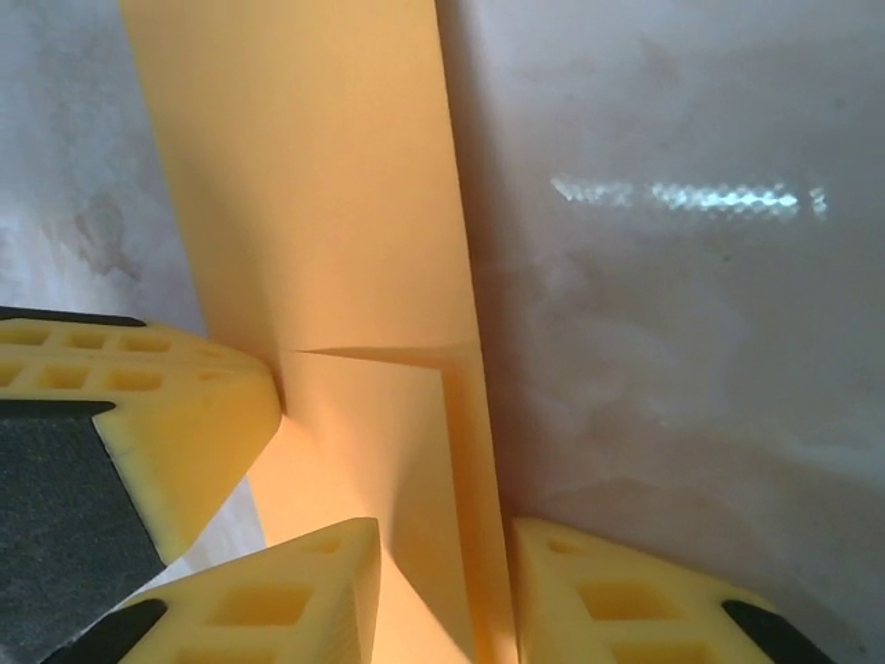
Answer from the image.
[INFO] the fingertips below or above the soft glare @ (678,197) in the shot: below
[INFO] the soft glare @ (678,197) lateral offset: right 26 mm
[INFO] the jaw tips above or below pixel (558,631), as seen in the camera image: above
